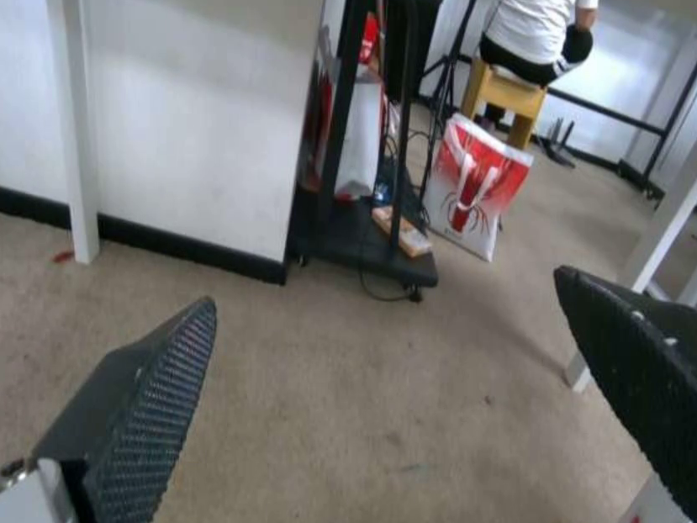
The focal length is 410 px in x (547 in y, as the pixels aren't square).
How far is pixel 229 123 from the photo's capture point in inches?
34.37

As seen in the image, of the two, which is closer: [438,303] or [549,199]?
[438,303]

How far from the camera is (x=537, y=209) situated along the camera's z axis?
201.3 centimetres

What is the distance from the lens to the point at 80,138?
0.789m

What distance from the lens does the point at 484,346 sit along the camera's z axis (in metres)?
1.094

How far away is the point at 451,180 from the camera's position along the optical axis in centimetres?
140.2

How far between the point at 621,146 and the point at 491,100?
1.702m

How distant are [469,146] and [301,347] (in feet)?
2.694

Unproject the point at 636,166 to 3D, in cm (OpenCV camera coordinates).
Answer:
(217.7, -53.5, 303.2)

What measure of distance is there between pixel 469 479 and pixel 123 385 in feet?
2.659

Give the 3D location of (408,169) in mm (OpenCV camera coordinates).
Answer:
(272, -306, 1817)

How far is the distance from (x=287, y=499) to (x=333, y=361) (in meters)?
0.280

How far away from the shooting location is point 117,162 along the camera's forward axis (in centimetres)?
90.0

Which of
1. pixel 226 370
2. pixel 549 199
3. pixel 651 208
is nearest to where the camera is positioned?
pixel 226 370

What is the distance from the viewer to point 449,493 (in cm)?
74.5

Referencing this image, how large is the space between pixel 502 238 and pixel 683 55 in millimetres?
2269

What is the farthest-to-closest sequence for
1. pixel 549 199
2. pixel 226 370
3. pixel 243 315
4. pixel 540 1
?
1. pixel 549 199
2. pixel 540 1
3. pixel 243 315
4. pixel 226 370

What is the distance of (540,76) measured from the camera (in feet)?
6.634

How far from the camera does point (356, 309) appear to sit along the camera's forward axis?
104.6 cm

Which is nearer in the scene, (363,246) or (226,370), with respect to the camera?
(226,370)

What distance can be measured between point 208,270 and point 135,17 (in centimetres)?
43.5

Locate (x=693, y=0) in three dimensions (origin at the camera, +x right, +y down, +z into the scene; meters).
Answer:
(0.568, -0.323, 0.659)

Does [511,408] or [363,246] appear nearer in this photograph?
[511,408]
